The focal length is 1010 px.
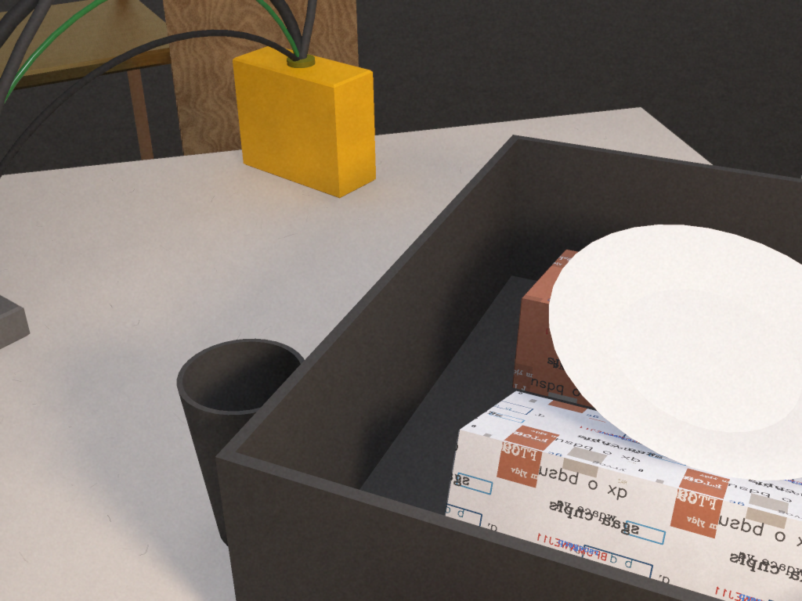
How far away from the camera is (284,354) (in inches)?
21.49

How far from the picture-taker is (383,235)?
2.884ft

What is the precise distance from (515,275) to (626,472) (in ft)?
1.17

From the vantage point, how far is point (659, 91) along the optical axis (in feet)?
9.59

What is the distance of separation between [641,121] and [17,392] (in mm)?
708

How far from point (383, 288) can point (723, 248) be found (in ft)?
0.67

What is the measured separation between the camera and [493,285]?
766 mm

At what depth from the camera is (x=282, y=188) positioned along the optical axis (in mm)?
962

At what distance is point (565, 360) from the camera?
20.51 inches

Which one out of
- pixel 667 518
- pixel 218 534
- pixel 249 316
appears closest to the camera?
pixel 667 518

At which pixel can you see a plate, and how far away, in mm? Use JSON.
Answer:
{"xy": [688, 345], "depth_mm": 557}

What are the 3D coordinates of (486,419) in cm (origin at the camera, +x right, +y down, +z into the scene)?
(4.4, 6.0, 51.4)

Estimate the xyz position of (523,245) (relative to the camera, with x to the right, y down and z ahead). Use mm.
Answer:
(96, -43, 790)

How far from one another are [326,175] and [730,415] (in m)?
0.51

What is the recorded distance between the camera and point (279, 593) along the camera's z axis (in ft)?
1.56

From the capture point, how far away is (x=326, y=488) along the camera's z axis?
0.43 m

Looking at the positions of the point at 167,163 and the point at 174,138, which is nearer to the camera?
the point at 167,163
